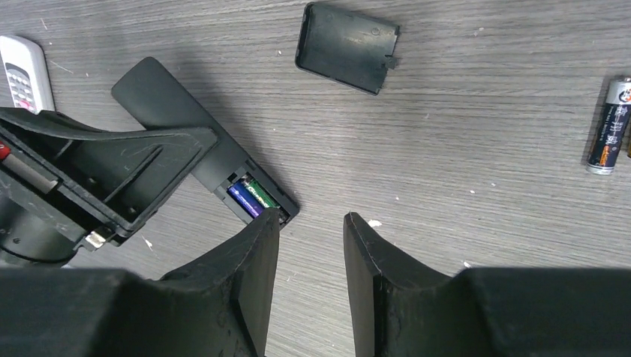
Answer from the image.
Input: Which sits in front relative to the camera, the small white remote at (22, 73) or the battery cover at (346, 46)?
Output: battery cover
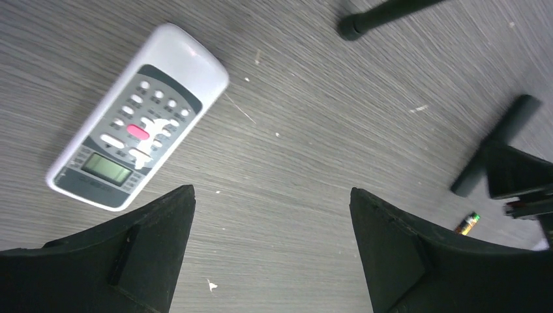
Input: Which sits in front relative to the camera, point (264, 116) or the white remote control at (140, 117)?
Output: white remote control at (140, 117)
